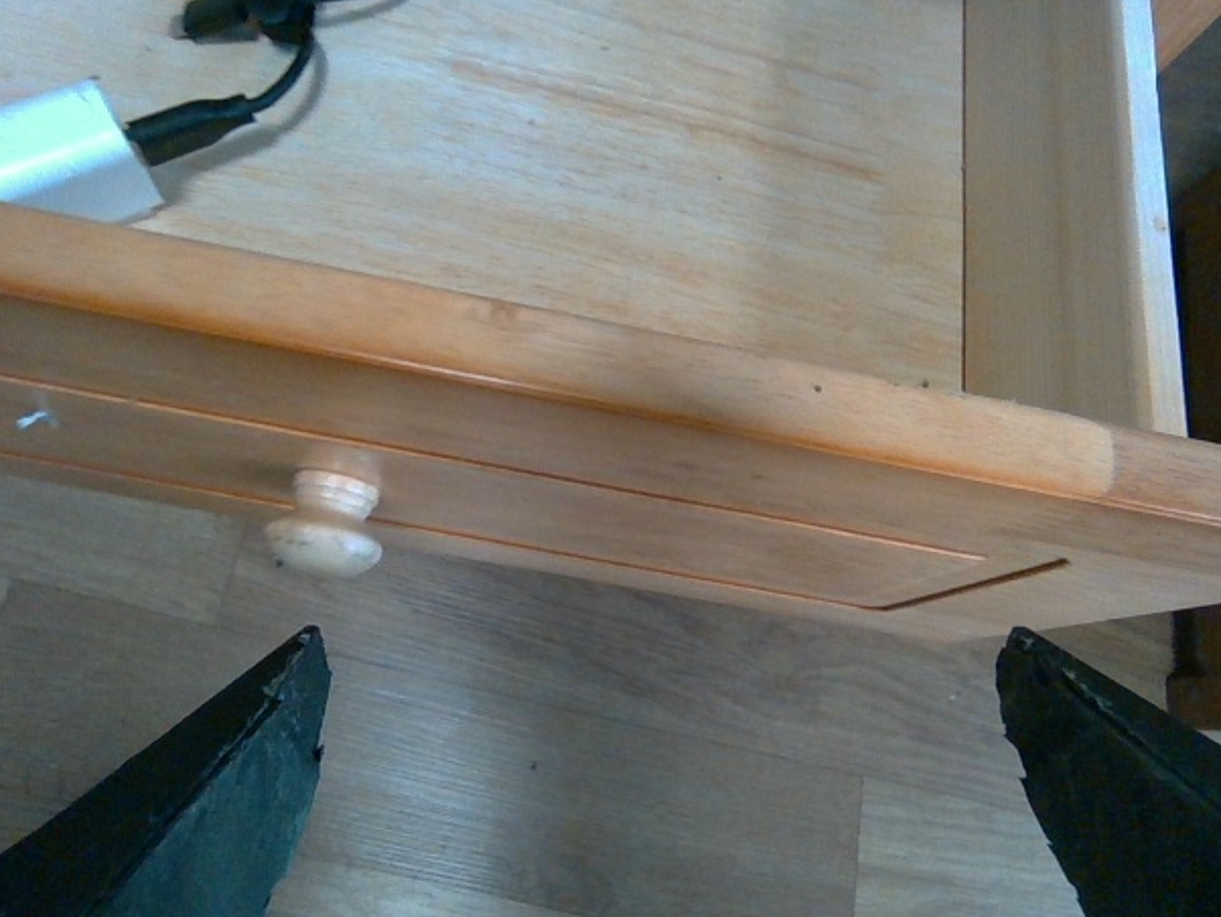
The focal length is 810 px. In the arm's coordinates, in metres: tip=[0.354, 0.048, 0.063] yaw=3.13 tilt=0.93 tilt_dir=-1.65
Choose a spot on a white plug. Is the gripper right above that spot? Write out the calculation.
White plug: at (33, 149)
Where the gripper would land: (522, 770)
Gap right in the image ≈ -0.138 m
Gap up in the image ≈ 0.127 m
Image right, in the arm's axes = (cos(yaw), sin(yaw)) = (cos(3.13), sin(3.13)) = (-1.000, 0.012)
Image up, in the arm's axes = (-sin(yaw), cos(yaw)) = (-0.012, -1.000)
Move = gap right × image right + gap up × image up = -0.138 × (-1.000, 0.012) + 0.127 × (-0.012, -1.000) = (0.136, -0.129) m
Goal = tip + move = (0.354, 0.048) + (0.136, -0.129) = (0.490, -0.081) m
Length of the move = √(0.136² + (-0.129)²) = 0.187 m
Lined up (within 0.02 m)? 0.187 ≥ 0.02, so no
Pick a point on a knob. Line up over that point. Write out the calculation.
Knob: at (327, 522)
Where the gripper would land: (522, 770)
Gap right in the image ≈ -0.055 m
Gap up in the image ≈ 0.034 m
Image right, in the arm's axes = (cos(yaw), sin(yaw)) = (cos(3.13), sin(3.13)) = (-1.000, 0.012)
Image up, in the arm's axes = (-sin(yaw), cos(yaw)) = (-0.012, -1.000)
Move = gap right × image right + gap up × image up = -0.055 × (-1.000, 0.012) + 0.034 × (-0.012, -1.000) = (0.055, -0.035) m
Goal = tip + move = (0.354, 0.048) + (0.055, -0.035) = (0.409, 0.013) m
Length of the move = √(0.055² + (-0.035)²) = 0.065 m
Already lined up (within 0.02 m)? 0.065 ≥ 0.02, so no
